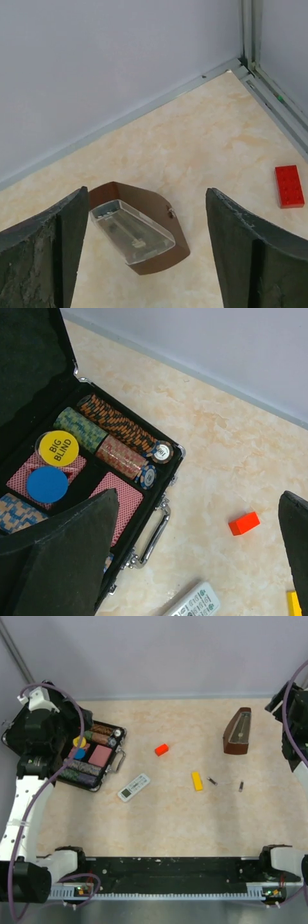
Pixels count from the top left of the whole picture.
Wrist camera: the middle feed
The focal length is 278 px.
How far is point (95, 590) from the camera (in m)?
0.120
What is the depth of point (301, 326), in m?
0.485
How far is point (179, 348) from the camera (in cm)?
56.1
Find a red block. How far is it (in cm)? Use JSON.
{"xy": [244, 523], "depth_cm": 49.6}
